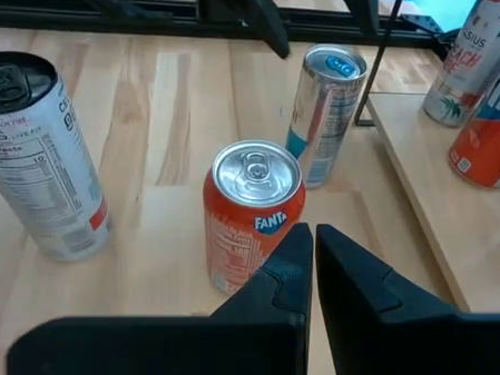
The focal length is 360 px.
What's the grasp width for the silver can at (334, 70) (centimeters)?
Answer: 4.9
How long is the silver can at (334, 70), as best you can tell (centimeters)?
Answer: 13.8
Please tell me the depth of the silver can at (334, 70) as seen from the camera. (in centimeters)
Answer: 28.6
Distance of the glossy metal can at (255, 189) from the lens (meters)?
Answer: 0.211
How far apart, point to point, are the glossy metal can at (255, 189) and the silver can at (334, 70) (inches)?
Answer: 5.2
